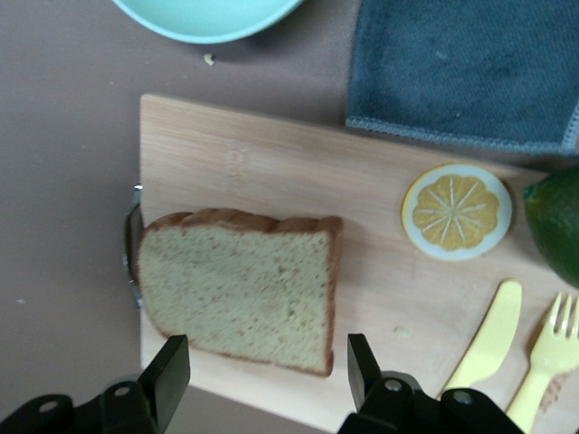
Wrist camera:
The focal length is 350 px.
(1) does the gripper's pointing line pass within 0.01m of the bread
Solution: nope
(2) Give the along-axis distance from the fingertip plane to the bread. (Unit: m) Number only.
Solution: 0.073
